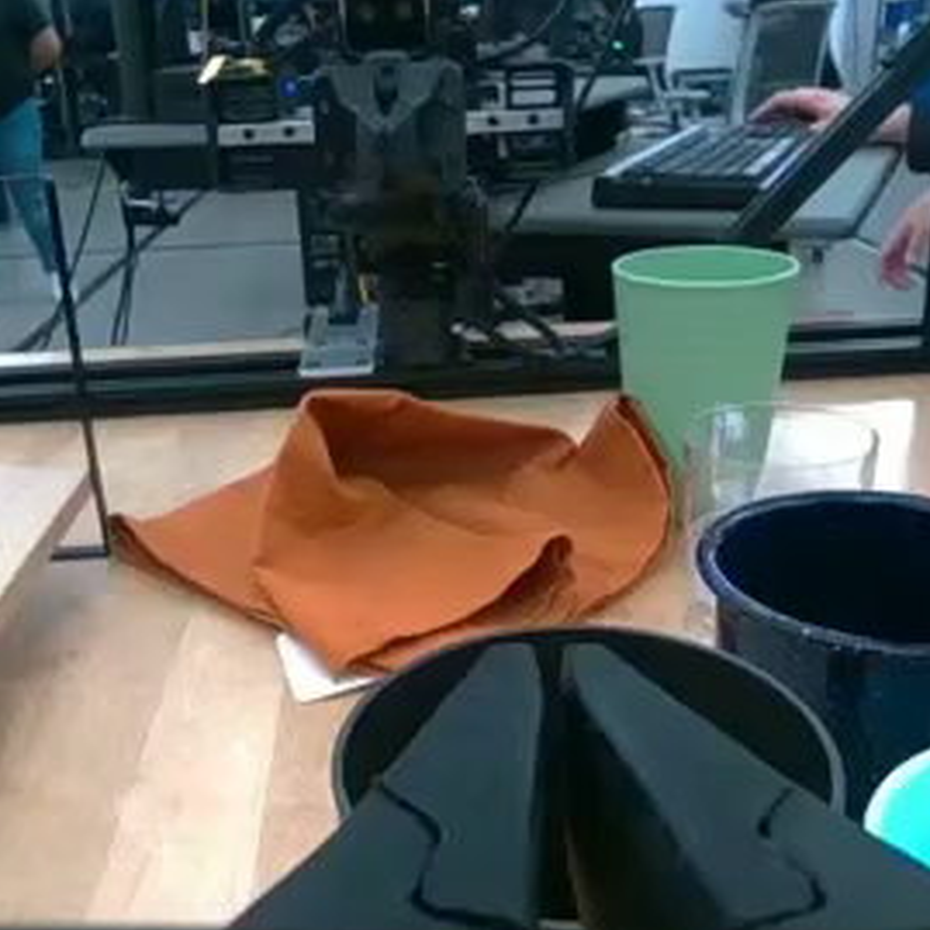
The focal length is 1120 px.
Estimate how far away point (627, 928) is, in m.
0.08
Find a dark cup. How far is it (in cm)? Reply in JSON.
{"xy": [910, 613], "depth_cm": 35.4}
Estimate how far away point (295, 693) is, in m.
0.43
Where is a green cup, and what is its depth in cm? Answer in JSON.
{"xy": [703, 295], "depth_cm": 48.4}
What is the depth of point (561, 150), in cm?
59.4
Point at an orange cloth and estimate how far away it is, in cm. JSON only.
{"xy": [433, 527], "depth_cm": 53.9}
